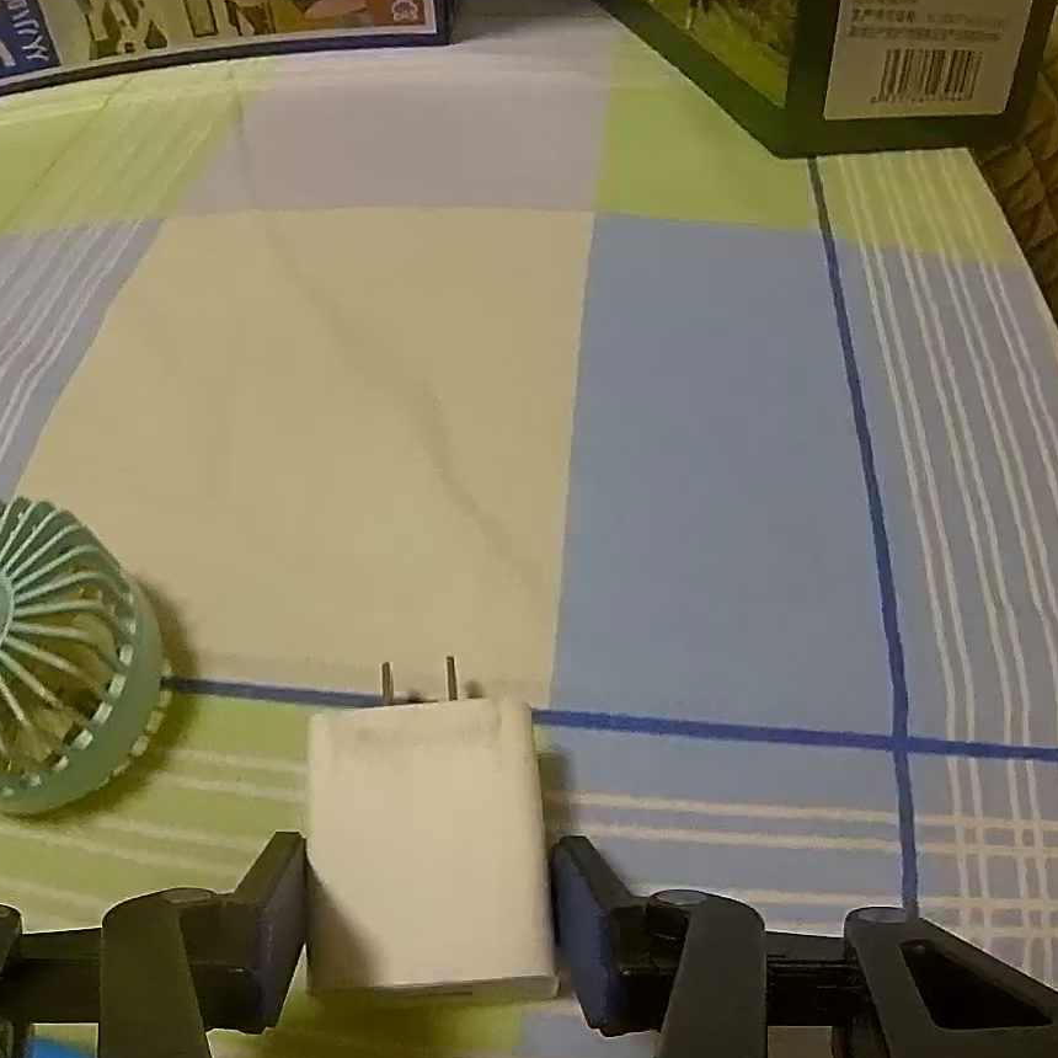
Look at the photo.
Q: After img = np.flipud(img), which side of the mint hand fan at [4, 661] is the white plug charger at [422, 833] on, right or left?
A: right
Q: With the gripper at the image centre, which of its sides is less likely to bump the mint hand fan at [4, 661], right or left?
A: right
